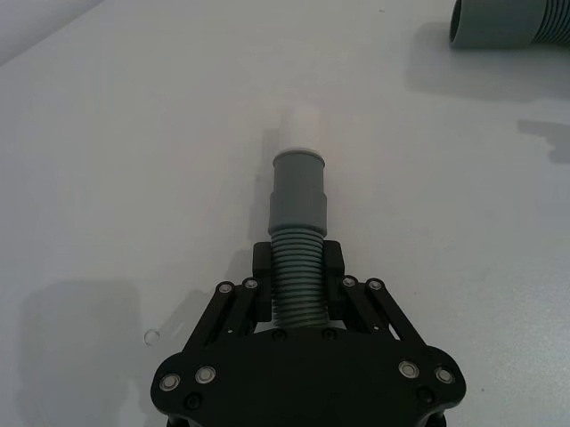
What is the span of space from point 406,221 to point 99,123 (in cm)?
19.9

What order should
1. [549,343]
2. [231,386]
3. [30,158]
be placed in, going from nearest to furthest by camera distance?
1. [231,386]
2. [549,343]
3. [30,158]

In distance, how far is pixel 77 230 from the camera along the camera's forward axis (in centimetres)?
19.6

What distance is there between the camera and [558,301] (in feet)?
0.508

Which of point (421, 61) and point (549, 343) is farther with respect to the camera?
point (421, 61)

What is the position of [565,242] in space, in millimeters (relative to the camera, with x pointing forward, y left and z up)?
(165, -134, -13)

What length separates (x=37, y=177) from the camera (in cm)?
21.2

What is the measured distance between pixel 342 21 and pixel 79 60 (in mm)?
191

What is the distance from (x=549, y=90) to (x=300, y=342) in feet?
0.698

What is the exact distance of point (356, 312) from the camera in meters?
0.134

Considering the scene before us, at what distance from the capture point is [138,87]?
0.235 meters

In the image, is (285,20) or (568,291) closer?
(568,291)

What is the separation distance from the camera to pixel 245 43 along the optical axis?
24.5 cm

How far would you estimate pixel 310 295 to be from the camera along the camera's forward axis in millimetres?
153

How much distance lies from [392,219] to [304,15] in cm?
16.7

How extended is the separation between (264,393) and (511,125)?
0.197 m

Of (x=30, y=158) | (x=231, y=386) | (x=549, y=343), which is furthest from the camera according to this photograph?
(x=30, y=158)

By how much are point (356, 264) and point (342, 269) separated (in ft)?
0.063

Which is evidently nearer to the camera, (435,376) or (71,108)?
(435,376)

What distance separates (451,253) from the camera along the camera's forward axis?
16.8 centimetres

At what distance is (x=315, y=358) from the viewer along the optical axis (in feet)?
0.317

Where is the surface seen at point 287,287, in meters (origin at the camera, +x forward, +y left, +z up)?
(0.154, -0.001, -0.032)

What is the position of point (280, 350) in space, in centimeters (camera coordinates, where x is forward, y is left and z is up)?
(9.9, 0.1, -3.9)
